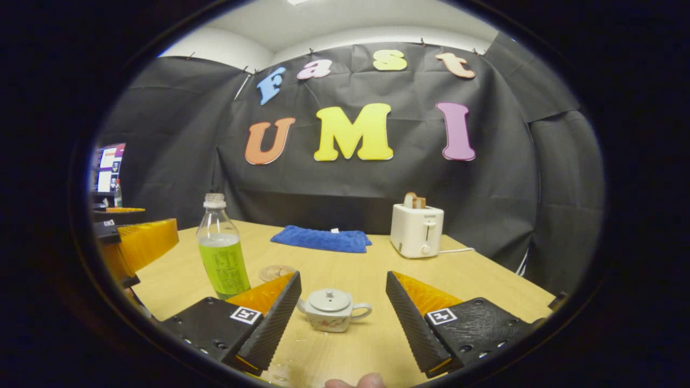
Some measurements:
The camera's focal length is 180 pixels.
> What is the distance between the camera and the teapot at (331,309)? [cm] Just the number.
16.9
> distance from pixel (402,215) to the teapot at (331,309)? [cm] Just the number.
42.2
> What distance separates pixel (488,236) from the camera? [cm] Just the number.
58.4
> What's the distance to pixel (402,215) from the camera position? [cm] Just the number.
52.5
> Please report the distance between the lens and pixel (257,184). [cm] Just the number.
90.2
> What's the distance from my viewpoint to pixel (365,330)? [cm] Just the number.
19.1
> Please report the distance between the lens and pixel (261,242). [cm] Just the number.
57.6
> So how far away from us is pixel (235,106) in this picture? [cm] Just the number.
99.7
